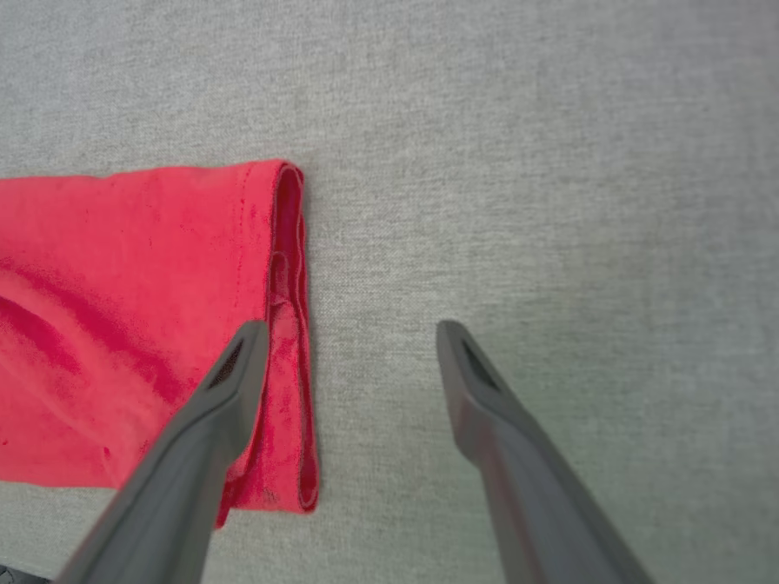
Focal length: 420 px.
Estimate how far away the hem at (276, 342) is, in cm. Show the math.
Real size ≈ 11.9 cm
Endpoints: (267, 509), (287, 162)
Size in pixels = √((287 - 267)² + (509 - 162)²) = 348 px
Depth = focal length · real size / size in pixels = 420 · 11.9 / 348 = 14.4 cm
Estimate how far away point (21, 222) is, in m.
0.18
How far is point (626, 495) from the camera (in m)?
0.12
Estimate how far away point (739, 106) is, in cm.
12.0
